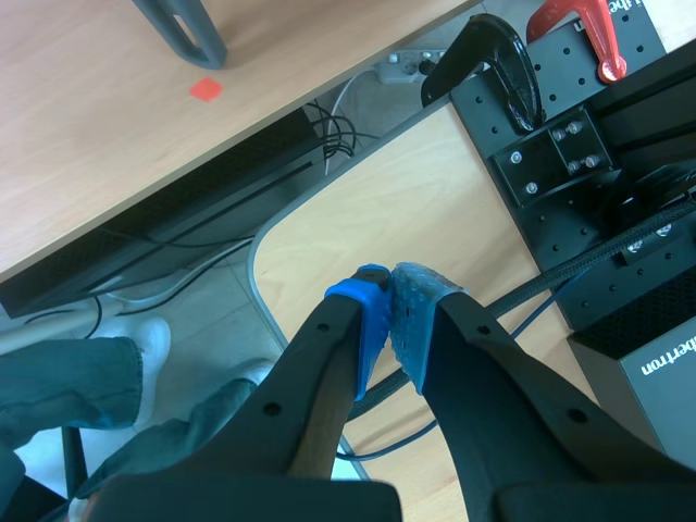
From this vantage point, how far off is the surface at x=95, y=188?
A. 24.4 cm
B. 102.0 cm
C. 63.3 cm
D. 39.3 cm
D
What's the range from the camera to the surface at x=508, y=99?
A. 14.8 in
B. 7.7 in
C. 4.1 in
A
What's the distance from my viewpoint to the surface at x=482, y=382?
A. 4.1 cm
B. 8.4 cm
B
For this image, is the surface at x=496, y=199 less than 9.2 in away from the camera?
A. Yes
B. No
B
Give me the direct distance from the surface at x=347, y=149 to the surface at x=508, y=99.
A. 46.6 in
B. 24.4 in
B
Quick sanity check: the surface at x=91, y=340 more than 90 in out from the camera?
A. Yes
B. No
B
